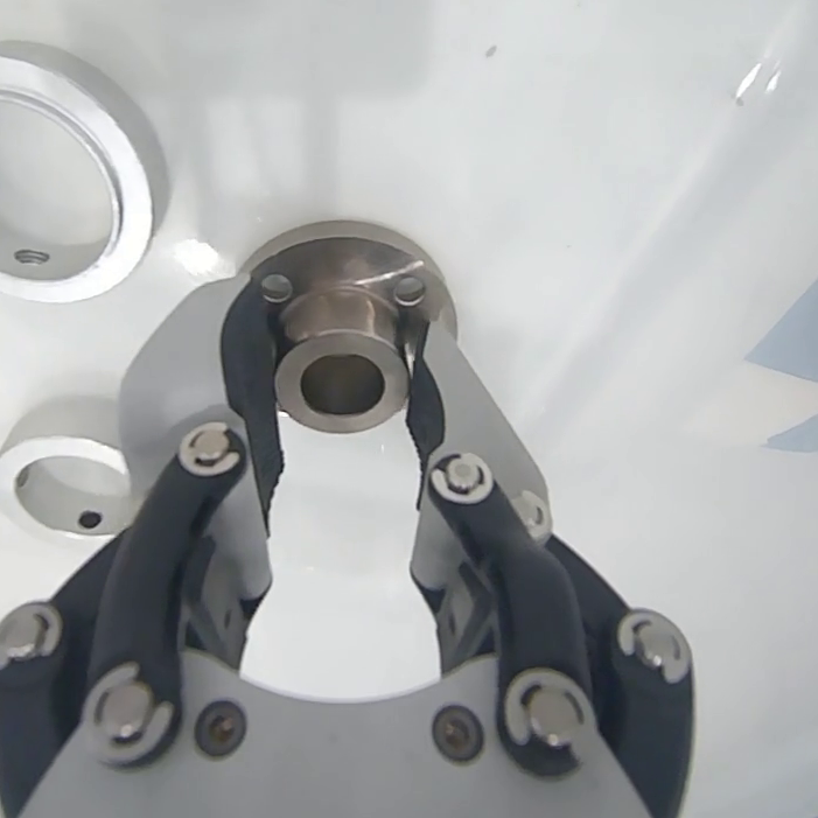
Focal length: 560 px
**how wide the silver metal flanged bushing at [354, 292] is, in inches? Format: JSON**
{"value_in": 1.6}

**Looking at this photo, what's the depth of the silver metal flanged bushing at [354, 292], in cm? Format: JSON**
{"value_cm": 12.5}

